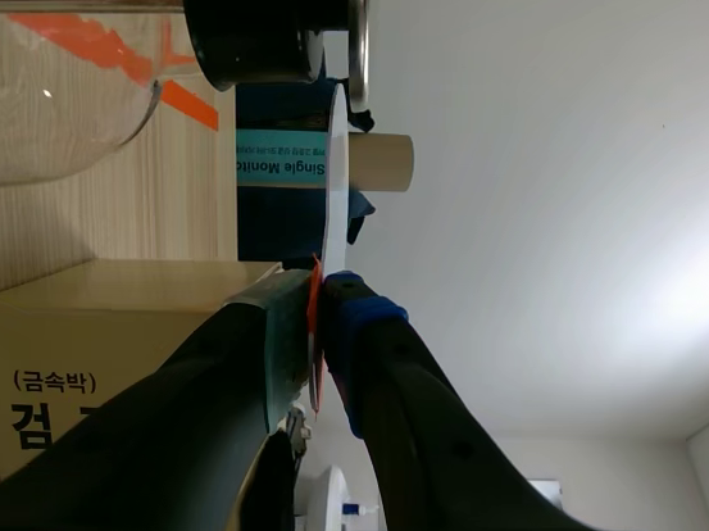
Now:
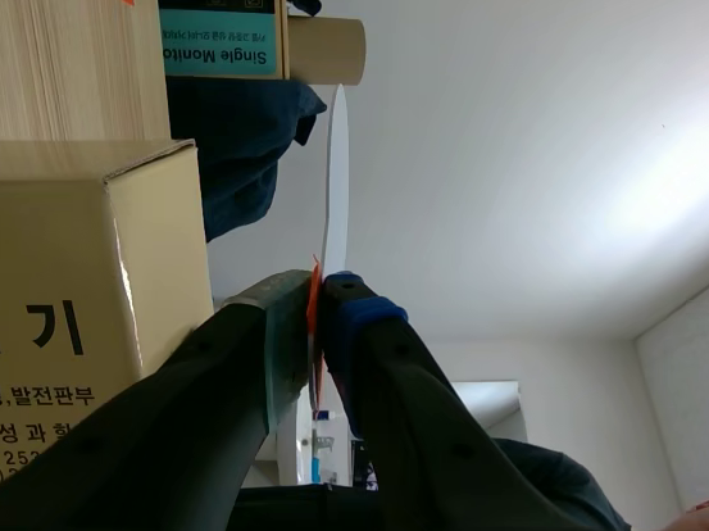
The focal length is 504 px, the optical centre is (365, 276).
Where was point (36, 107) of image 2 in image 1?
[142, 226]
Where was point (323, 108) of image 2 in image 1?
[372, 210]
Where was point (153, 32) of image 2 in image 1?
[230, 152]
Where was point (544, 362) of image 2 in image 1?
[588, 460]
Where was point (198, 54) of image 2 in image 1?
[264, 166]
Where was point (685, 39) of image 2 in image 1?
out of view
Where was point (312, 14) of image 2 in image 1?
[365, 131]
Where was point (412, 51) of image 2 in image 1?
[453, 156]
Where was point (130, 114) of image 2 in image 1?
[208, 224]
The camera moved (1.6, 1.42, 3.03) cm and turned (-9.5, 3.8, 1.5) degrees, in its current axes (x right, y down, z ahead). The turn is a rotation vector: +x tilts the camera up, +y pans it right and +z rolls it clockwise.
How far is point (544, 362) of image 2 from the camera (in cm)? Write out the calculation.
In image 1: (588, 460)
Lens distortion: small
With the camera's turn undone = (588, 460) rotated by (9.5, -3.8, -1.5) degrees = (544, 361)
Parallax in y = 361 - 362 = -1 px, too small to triangulate
Estimated depth ≈ 246.1 cm
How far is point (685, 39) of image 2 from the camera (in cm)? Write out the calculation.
In image 1: out of view, so can't triangulate
Estimated depth ≈ 102.1 cm
